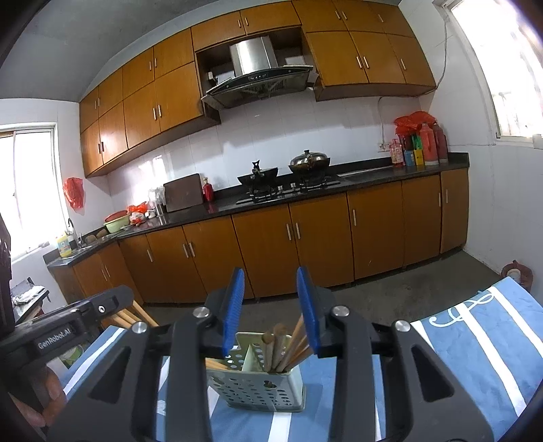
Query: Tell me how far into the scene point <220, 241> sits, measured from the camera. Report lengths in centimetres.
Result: 137.8 centimetres
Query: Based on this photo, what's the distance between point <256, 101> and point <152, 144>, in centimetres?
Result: 102.2 centimetres
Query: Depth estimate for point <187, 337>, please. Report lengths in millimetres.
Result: 63 millimetres
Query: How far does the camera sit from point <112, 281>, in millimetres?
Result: 1310 millimetres
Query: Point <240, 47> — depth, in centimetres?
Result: 121.4 centimetres
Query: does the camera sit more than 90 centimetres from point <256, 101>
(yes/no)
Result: yes
